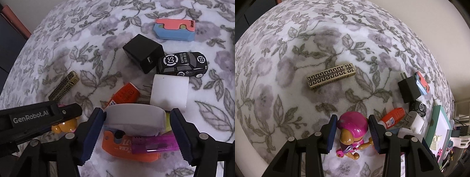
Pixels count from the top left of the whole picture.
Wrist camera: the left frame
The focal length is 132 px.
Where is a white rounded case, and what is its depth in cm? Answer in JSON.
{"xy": [135, 120], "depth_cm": 10.4}
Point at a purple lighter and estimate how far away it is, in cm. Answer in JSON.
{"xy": [154, 144], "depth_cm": 12.2}
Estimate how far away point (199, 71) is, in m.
0.160
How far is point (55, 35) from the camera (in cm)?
38.6
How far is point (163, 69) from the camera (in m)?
0.167
